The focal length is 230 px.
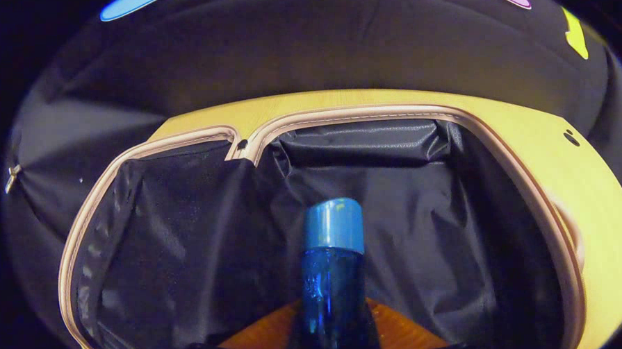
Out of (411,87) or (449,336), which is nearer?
(449,336)

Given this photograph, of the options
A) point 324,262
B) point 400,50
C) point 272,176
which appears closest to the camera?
point 324,262

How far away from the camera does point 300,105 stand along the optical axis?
374mm

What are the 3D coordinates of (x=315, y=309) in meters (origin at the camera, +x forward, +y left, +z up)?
(0.102, 0.000, -0.082)

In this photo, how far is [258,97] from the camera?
0.408 metres

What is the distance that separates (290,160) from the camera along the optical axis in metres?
0.230

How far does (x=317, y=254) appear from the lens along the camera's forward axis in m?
0.125

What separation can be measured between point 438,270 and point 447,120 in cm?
16.7

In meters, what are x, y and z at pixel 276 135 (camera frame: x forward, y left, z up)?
(0.215, 0.034, 0.043)

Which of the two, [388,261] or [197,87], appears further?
[197,87]

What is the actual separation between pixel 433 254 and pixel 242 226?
0.502 ft

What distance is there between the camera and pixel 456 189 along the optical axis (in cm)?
19.0

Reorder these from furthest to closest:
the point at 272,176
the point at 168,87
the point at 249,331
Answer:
1. the point at 168,87
2. the point at 272,176
3. the point at 249,331

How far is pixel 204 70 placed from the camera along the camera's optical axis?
333mm

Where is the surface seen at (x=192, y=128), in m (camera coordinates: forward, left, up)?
(0.393, 0.236, 0.110)

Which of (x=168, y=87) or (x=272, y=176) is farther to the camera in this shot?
(x=168, y=87)

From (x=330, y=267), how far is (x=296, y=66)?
35.0 centimetres

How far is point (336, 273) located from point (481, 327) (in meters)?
0.140

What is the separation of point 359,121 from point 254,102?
266 millimetres

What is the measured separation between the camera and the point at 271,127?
0.211m

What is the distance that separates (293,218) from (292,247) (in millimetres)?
31

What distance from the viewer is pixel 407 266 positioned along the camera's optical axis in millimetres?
154

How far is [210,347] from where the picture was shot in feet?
0.188
